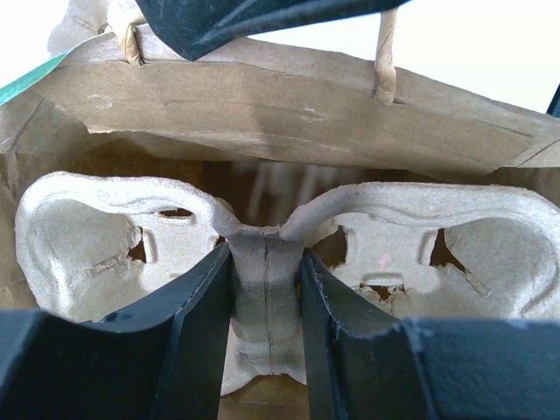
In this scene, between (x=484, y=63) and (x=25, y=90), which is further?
(x=484, y=63)

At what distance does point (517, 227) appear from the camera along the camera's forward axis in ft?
0.405

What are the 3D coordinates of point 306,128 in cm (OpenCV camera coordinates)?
(1.2, -3.6, 14.7)

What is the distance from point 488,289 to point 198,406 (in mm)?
127

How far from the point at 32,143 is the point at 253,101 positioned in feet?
0.320

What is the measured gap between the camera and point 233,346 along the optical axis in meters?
0.138

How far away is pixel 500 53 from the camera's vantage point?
11.71 inches

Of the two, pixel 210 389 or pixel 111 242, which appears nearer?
pixel 210 389

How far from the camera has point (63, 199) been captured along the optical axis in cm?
13.0

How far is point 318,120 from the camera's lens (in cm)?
13.9

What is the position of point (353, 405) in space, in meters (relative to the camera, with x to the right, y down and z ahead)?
(0.009, 0.023, 0.040)

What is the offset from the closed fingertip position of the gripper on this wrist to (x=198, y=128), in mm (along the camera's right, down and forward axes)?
(-31, -56, 6)

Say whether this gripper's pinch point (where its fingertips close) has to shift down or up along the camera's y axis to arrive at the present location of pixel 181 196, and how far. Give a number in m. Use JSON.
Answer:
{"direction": "up", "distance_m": 0.023}

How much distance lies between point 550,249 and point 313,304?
0.298 ft

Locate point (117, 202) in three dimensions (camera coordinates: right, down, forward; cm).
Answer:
(-5.6, -0.4, 11.9)

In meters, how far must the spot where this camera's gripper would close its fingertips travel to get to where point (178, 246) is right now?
0.039

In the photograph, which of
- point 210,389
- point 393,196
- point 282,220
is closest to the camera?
point 210,389

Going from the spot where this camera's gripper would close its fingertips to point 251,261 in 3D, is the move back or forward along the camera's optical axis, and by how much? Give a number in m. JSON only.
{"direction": "back", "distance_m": 0.027}

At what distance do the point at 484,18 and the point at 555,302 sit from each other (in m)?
0.278

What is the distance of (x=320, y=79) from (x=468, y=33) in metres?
0.262

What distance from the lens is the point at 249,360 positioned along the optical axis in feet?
0.456

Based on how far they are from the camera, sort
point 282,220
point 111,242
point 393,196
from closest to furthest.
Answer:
point 393,196 → point 111,242 → point 282,220

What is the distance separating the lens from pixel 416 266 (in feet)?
0.504

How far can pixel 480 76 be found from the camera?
0.303 meters

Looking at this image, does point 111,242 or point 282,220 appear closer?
point 111,242

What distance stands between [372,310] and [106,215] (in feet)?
0.409

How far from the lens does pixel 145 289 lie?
16.9 cm
